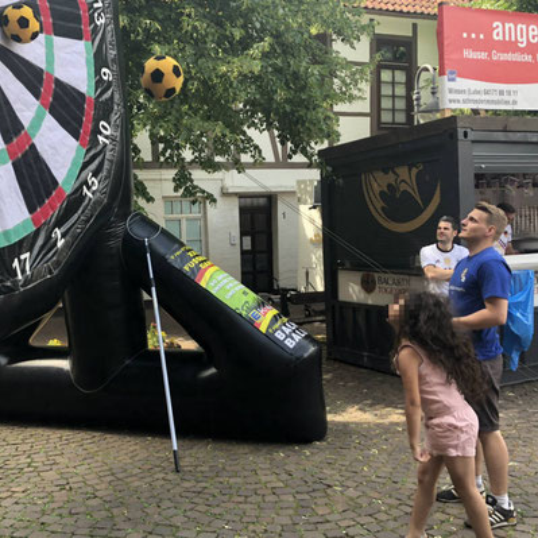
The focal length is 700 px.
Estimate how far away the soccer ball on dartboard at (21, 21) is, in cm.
367.2
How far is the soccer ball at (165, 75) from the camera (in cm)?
481.6
